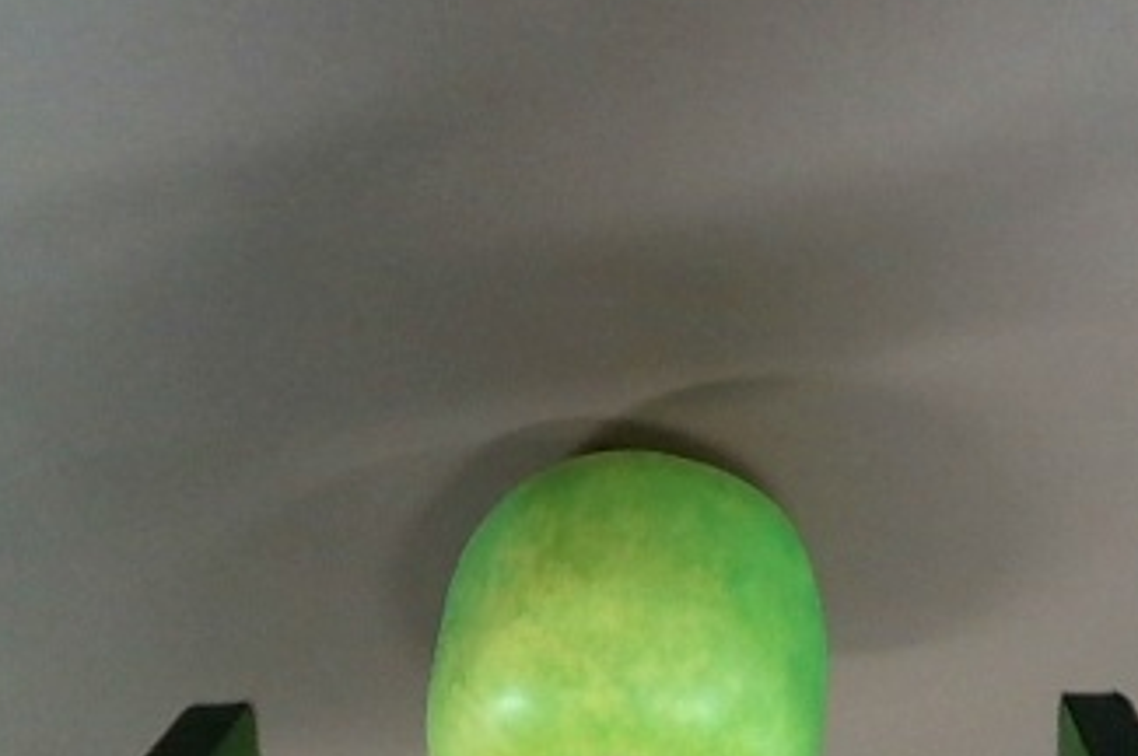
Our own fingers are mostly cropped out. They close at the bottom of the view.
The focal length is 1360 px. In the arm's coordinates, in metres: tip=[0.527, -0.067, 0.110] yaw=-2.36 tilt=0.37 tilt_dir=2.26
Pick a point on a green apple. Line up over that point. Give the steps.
Green apple: at (628, 670)
Spot straight below the gripper: (708, 261)
Error right in the picture ≈ -0.013 m
Error up in the picture ≈ -0.050 m
Picture right, in the arm's axes = (cos(yaw), sin(yaw)) = (cos(-2.36), sin(-2.36)) = (-0.710, -0.704)
Picture up, in the arm's axes = (-sin(yaw), cos(yaw)) = (0.704, -0.710)
Move = error right × picture right + error up × picture up = -0.013 × (-0.710, -0.704) + (-0.050) × (0.704, -0.710) = (-0.026, 0.045) m
Target = tip + move = (0.527, -0.067) + (-0.026, 0.045) = (0.501, -0.022) m
Distance to move = √((-0.026)² + 0.045²) = 0.052 m
Lined up to begin with (within 0.02 m)? 0.052 ≥ 0.02, so no
